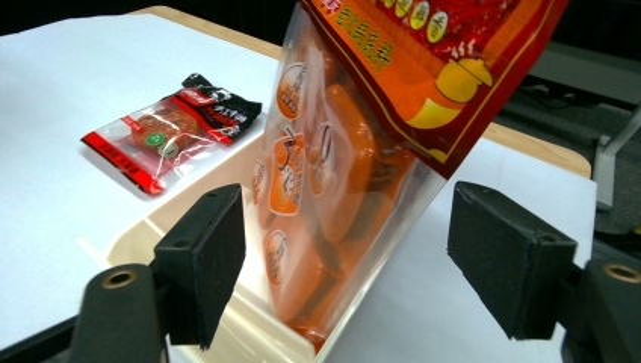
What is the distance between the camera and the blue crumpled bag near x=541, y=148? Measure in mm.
No blue crumpled bag visible.

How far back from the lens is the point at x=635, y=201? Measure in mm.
1288

